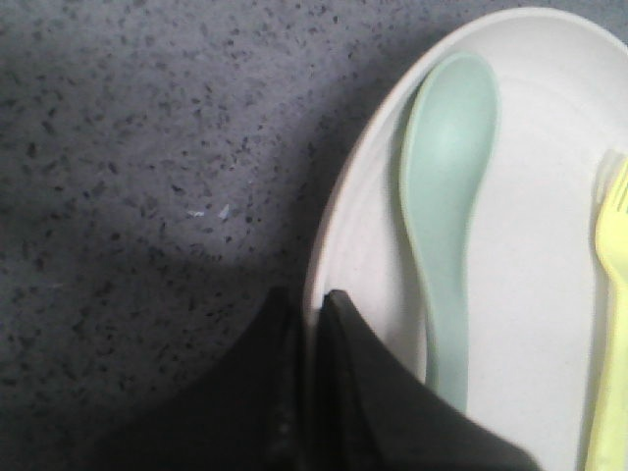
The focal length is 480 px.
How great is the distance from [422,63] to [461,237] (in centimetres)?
6.2

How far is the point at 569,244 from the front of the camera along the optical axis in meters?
0.205

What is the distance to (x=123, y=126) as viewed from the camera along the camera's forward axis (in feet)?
0.410

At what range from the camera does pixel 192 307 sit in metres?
0.129

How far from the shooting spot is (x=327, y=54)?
161 millimetres

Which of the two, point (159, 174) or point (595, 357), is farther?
point (595, 357)

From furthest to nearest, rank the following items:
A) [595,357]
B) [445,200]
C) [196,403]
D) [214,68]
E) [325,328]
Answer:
[595,357], [445,200], [214,68], [325,328], [196,403]

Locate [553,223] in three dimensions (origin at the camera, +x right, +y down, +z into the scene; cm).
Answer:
(9.9, 0.4, 20.0)

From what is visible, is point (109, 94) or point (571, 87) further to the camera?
point (571, 87)

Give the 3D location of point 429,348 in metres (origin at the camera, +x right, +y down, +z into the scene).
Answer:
(0.038, 0.044, 0.159)

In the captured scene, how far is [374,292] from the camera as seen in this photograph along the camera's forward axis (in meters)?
0.149

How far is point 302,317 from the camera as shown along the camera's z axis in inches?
4.65

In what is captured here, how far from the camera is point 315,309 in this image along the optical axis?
0.118 metres

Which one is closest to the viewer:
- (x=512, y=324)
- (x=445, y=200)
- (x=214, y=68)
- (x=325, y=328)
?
(x=325, y=328)

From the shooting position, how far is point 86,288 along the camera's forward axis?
0.117m

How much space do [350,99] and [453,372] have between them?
99 mm

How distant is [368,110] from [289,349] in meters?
0.100

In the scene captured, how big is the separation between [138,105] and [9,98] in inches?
1.13

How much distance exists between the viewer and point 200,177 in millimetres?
134

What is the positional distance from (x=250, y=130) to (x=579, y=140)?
0.487 ft

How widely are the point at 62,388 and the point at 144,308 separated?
25mm

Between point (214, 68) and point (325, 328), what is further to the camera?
point (214, 68)

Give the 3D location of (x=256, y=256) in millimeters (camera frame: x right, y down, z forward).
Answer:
(-17, 12, 140)
